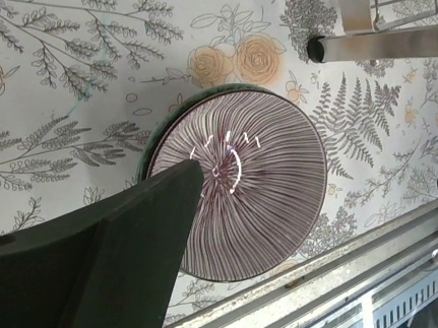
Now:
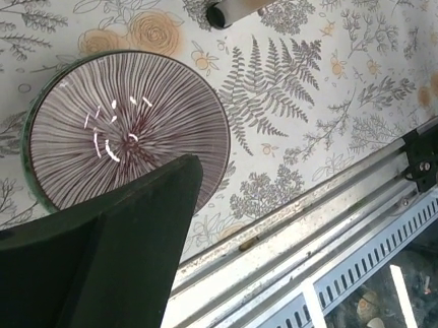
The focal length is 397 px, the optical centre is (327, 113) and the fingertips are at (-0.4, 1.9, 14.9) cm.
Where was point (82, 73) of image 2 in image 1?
[207, 106]
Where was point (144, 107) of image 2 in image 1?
[241, 139]
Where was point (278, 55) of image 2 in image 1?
[361, 96]
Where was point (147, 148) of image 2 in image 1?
[234, 180]
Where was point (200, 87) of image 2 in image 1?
[309, 134]
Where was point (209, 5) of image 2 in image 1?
[312, 37]
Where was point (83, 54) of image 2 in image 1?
[191, 71]
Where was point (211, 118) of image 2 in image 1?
[310, 165]
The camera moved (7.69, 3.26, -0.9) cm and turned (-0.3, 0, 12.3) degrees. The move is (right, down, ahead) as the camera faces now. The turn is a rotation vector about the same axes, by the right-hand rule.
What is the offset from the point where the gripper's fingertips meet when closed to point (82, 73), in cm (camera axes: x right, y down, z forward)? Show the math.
In image 1: (207, 106)
Lens distortion: small
Corrected for the turn = (207, 106) rotated by (0.3, 0, -12.3) degrees = (208, 130)
Parallax in x = 208 - 82 = 126 px
Pixels from centre = 208 - 327 = -119 px
Depth = (focal length * move right - pixels from centre * move ahead) / parallax = (397 * 7.69 - (-119) * (-0.9)) / 126 = (3052.93 - 107.1) / 126 = 2945.83 / 126 = 23.4 cm
Right of the camera ~ -14.7 cm
Down from the camera ~ -2.4 cm
Offset = (right, down, depth) - fingertips = (-14.7, -2.4, 23.4) - (-0.4, 1.9, 14.9) = (-14.3, -4.3, 8.5) cm
Between the fingers? no
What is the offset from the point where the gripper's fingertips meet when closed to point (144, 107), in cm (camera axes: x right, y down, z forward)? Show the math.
In image 1: (241, 139)
Lens distortion: small
Corrected for the turn = (241, 139) rotated by (0.3, 0, -12.3) degrees = (248, 155)
Parallax in x = 248 - 144 = 104 px
Pixels from centre = 248 - 327 = -79 px
Depth = (focal length * move right - pixels from centre * move ahead) / parallax = (397 * 7.69 - (-79) * (-0.9)) / 104 = (3052.93 - 71.1) / 104 = 2981.83 / 104 = 28.7 cm
Right of the camera = (x - centre x) * depth / focal length = (144 - 327) * 28.7 / 397 = -13.2 cm
Down from the camera = (y - centre y) * depth / focal length = (107 - 113) * 28.7 / 397 = -0.4 cm
Offset = (right, down, depth) - fingertips = (-13.2, -0.4, 28.7) - (-0.4, 1.9, 14.9) = (-12.8, -2.3, 13.8) cm
Between the fingers? no
